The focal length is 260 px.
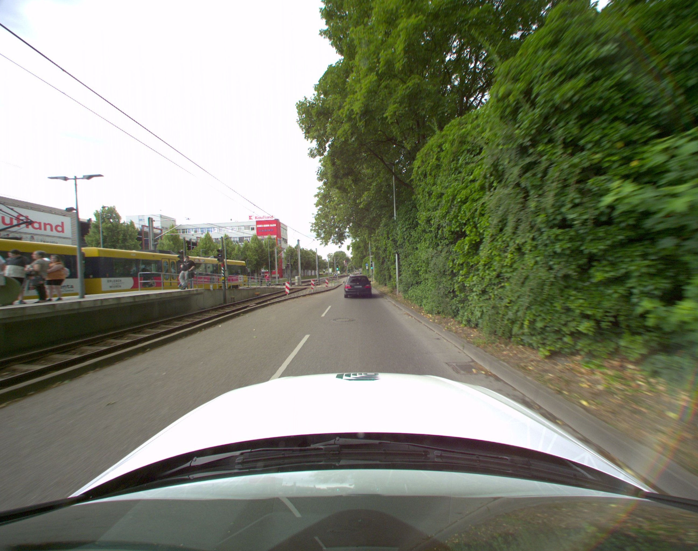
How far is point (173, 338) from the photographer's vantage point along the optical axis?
250 inches

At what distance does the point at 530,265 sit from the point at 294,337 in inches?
201

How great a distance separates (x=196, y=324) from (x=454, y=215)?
872cm

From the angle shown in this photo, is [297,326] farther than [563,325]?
Yes

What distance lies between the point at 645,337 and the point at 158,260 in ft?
77.2

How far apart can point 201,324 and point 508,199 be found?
9.51m

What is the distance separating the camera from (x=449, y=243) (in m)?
6.69

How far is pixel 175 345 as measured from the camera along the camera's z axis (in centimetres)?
595

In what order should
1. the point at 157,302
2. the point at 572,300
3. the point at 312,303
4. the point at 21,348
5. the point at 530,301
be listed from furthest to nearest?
the point at 312,303 > the point at 157,302 > the point at 21,348 > the point at 530,301 > the point at 572,300

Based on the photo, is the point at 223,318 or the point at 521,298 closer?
the point at 521,298

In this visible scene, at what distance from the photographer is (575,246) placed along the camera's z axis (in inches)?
128

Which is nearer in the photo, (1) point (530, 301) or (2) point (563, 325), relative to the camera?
(2) point (563, 325)

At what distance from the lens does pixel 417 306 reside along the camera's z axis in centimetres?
1038

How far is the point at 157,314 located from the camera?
10927 millimetres

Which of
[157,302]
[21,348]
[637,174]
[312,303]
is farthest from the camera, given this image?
[312,303]

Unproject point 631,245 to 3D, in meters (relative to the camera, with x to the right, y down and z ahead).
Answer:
(3.14, -0.32, 2.95)

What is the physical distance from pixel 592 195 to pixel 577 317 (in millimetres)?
1647

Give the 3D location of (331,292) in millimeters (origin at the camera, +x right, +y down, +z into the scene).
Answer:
(-1856, 1559, 22090)

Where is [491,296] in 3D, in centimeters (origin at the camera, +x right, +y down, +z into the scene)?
(258, 42, 490)

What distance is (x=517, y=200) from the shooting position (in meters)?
3.65

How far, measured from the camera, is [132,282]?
54.4ft

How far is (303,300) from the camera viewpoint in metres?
15.2

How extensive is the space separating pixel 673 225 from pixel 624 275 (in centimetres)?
108
